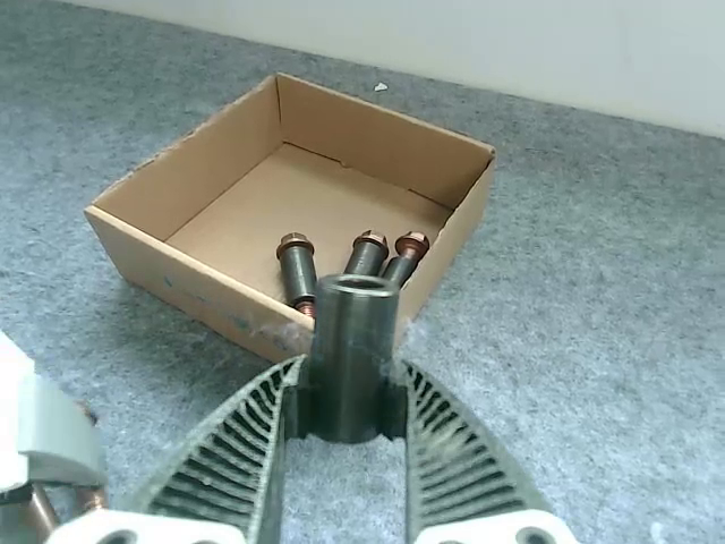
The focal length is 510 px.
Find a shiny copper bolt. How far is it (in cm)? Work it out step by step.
Location: (296, 249)
Endpoints: (282, 277), (315, 273)
Size in pixels = √((315 − 282)² + (277 − 273)²) = 33 px
True size ≈ 1.7 cm
Distance = focal length × true size / size in pixels = 510 × 1.7 / 33 = 26.3 cm
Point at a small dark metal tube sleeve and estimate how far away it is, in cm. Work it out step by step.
Location: (351, 357)
Endpoints: (310, 355), (391, 363)
Size in pixels = √((391 − 310)² + (363 − 355)²) = 81 px
True size ≈ 1.8 cm
Distance = focal length × true size / size in pixels = 510 × 1.8 / 81 = 11.3 cm
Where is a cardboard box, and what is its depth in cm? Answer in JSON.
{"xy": [303, 158], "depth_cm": 35.0}
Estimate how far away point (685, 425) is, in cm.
23.2
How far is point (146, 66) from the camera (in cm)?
43.1
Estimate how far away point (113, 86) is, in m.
0.410
